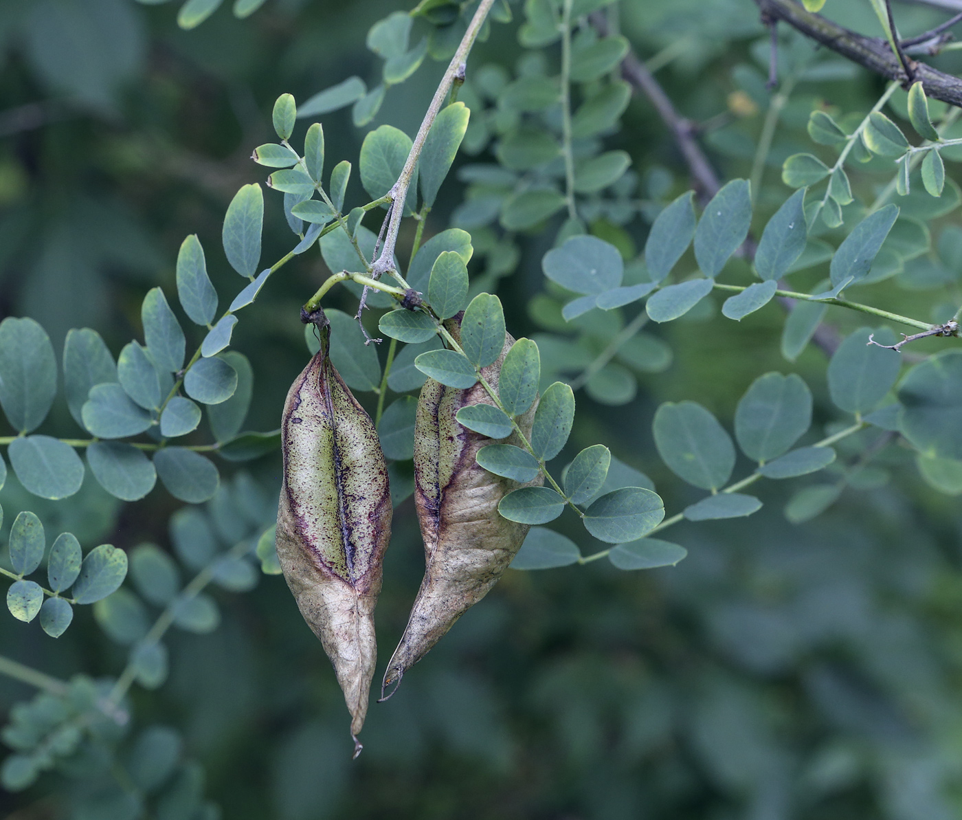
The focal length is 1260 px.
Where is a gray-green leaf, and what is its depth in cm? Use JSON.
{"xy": [442, 148], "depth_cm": 19.7}
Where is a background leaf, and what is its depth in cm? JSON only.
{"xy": [243, 230], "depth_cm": 20.6}
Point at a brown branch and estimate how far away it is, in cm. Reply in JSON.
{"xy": [668, 115], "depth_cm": 28.7}
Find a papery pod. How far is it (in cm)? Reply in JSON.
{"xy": [334, 519], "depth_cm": 18.7}
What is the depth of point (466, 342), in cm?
19.0
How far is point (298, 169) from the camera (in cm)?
19.6
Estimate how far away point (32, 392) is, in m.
0.224
